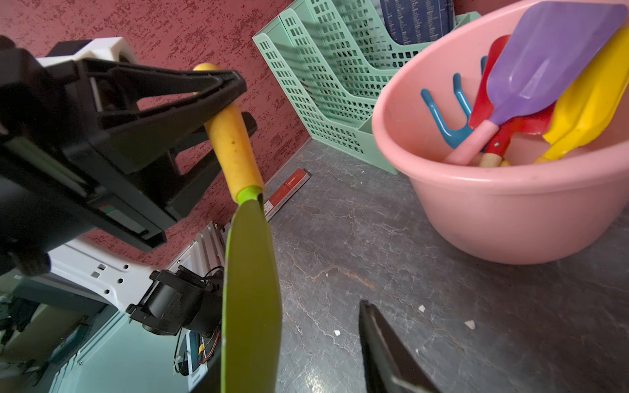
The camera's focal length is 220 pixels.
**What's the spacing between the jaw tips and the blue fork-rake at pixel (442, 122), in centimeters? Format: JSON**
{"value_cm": 27.7}

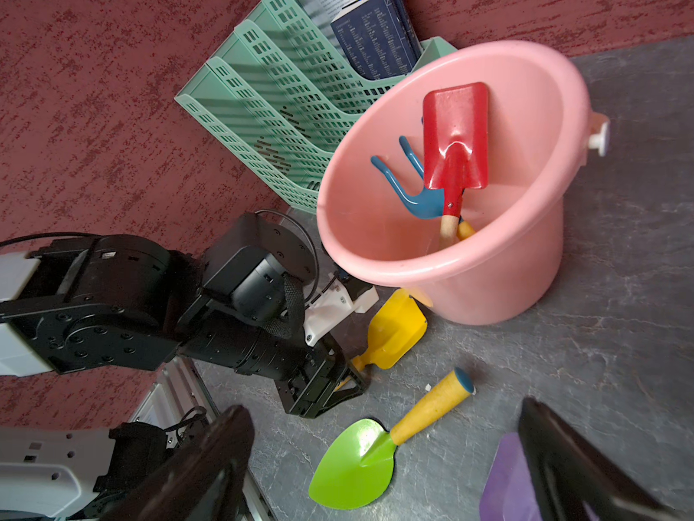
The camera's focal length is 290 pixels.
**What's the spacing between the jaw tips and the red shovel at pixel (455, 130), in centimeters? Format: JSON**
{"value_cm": 26.3}

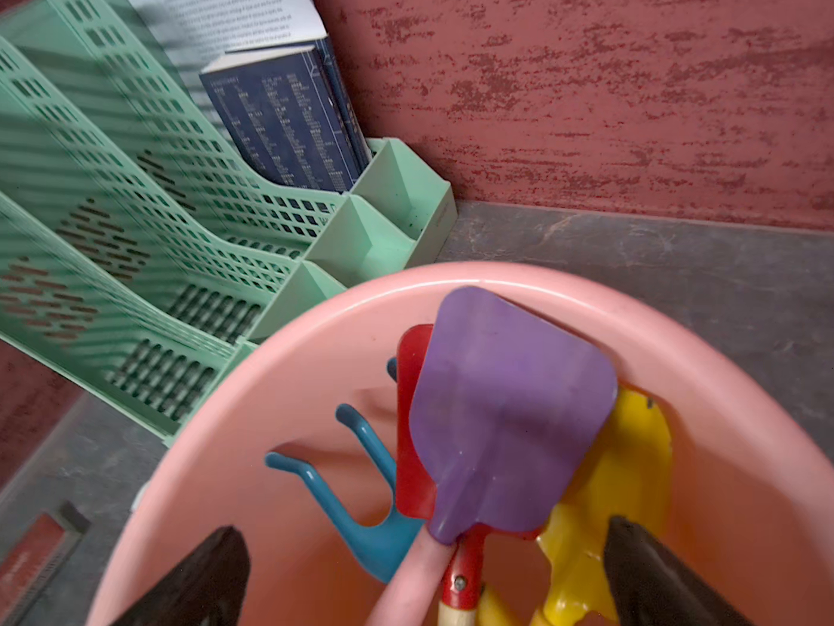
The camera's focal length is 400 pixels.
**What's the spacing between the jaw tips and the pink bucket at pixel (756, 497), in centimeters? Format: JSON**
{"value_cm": 8.8}

